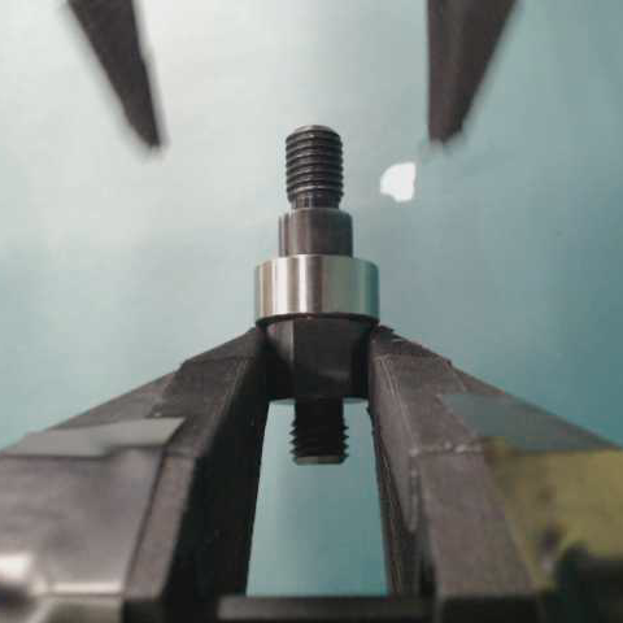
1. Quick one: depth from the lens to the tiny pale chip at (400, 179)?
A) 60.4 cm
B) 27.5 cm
B
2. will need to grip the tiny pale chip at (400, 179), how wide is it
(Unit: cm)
1.1 cm.
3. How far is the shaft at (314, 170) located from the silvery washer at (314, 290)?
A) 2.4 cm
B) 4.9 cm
A
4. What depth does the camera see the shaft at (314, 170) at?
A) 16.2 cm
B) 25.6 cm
A
